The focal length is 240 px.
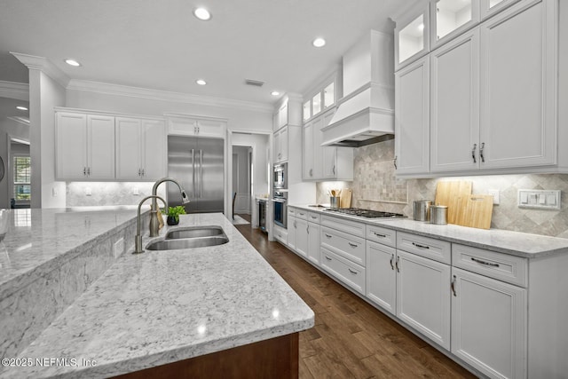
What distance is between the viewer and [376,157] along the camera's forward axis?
3166 mm

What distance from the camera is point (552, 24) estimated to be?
137cm

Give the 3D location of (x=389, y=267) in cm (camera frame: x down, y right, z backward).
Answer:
(70, 94, -217)

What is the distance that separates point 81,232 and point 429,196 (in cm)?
270

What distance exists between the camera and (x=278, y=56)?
10.6ft

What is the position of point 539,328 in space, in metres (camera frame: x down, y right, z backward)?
(0.75, 1.38, -1.30)

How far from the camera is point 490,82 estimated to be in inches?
65.0

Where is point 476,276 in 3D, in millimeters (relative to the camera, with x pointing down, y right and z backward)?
(537, 1186, -1493)

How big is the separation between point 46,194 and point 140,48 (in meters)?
2.48

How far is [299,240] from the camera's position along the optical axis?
4031mm

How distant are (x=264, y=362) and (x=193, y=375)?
0.18m

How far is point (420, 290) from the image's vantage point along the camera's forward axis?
6.12 ft

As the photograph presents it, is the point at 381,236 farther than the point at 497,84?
Yes

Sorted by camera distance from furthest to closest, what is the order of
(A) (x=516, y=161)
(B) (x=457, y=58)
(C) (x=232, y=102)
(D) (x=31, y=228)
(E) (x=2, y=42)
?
1. (C) (x=232, y=102)
2. (E) (x=2, y=42)
3. (B) (x=457, y=58)
4. (A) (x=516, y=161)
5. (D) (x=31, y=228)

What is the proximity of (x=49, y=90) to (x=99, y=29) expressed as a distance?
1.62m

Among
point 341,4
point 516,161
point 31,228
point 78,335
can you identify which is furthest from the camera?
point 341,4

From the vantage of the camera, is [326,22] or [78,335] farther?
[326,22]

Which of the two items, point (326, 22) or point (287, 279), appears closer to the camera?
point (326, 22)

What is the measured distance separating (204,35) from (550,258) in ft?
11.5

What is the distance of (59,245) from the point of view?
742 millimetres

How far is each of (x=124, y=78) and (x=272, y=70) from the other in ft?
7.86

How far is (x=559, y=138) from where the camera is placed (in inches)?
53.5

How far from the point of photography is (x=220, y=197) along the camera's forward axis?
180 inches
